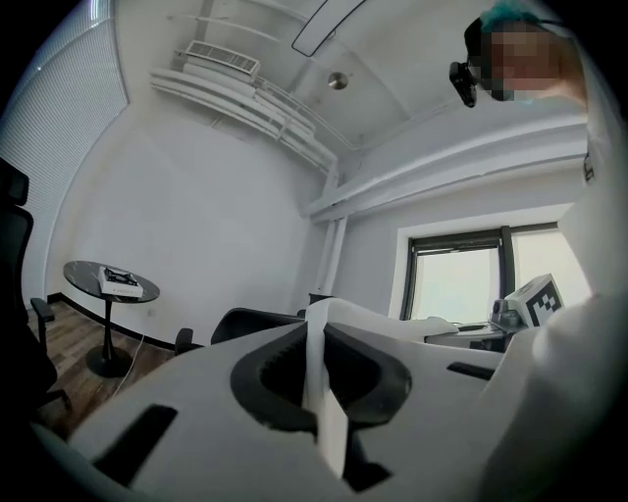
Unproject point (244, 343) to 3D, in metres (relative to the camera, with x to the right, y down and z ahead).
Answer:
(-0.038, 0.052, 0.070)

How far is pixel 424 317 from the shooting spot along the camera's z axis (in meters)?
1.153

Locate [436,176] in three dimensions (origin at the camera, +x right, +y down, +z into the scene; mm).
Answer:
(911, -544, 855)

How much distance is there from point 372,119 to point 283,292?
2.713 m

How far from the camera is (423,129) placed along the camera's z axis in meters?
1.237

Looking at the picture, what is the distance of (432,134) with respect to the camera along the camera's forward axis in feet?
3.724

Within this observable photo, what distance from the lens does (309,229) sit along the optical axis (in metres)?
2.153

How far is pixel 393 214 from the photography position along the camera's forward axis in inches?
57.23

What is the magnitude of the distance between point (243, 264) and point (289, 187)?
122.3 cm

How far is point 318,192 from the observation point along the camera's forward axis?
230.2cm

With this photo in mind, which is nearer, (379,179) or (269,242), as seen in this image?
(379,179)

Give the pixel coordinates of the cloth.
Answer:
[322,378]

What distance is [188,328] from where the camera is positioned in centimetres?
67.2

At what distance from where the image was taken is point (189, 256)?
1281 mm

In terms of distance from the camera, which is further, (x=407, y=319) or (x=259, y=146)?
(x=259, y=146)

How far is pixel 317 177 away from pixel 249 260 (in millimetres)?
1677

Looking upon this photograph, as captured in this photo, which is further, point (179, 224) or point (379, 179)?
point (179, 224)

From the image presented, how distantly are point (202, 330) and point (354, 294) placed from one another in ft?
5.622
